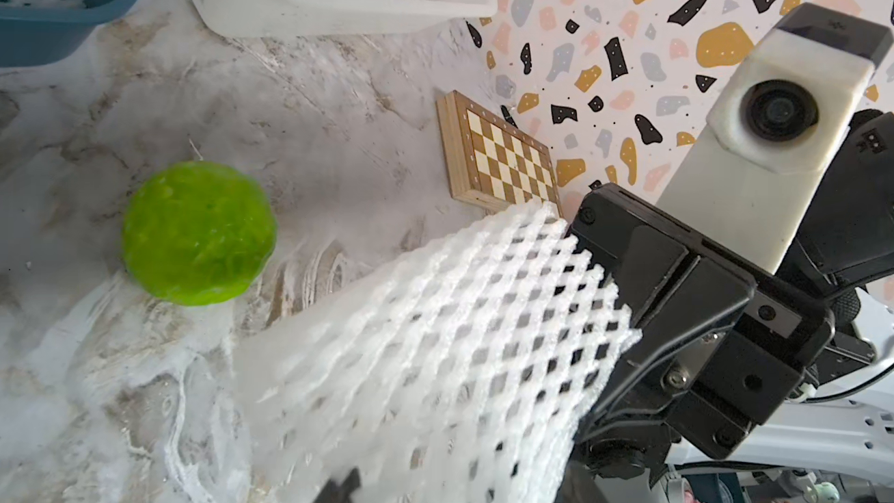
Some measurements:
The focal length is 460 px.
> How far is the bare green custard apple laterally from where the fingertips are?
13.0 cm left.
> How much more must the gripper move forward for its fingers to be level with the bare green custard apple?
13.7 cm.
